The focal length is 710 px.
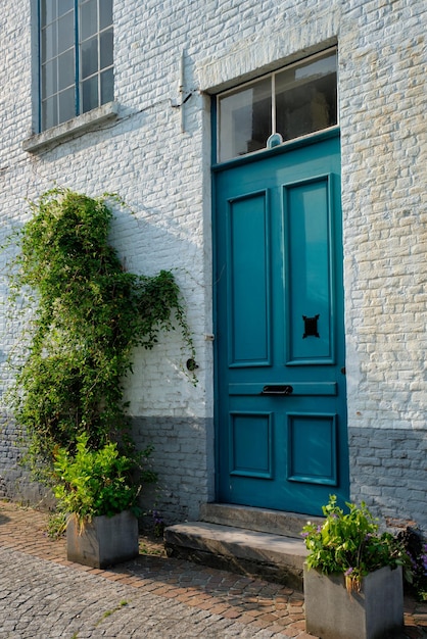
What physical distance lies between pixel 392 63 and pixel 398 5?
0.42m

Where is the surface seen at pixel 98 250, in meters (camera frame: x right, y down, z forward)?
(-1.14, -0.68, 7.05)

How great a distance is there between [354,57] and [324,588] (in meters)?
3.76

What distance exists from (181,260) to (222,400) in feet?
4.38

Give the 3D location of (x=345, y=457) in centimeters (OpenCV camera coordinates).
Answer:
(100, 104, 537)

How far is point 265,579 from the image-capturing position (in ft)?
16.7

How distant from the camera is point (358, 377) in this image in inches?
203

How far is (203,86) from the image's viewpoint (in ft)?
21.1

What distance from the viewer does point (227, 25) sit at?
627 cm

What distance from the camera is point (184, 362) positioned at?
645 centimetres

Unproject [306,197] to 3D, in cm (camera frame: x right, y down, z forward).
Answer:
(76, -99, 577)

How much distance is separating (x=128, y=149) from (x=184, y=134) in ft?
2.69

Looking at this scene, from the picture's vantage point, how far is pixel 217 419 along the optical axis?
6.30m

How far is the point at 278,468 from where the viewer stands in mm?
5828

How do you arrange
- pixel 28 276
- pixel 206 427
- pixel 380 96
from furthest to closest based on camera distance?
pixel 28 276 → pixel 206 427 → pixel 380 96

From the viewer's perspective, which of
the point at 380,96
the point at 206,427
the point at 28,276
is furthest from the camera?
the point at 28,276

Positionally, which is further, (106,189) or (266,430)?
(106,189)

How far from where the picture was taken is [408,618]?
4.34 m

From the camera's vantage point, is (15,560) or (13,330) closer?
(15,560)

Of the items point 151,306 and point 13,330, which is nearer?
point 151,306

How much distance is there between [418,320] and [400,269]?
38cm

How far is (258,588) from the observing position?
497 centimetres

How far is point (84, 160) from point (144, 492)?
3.57 meters
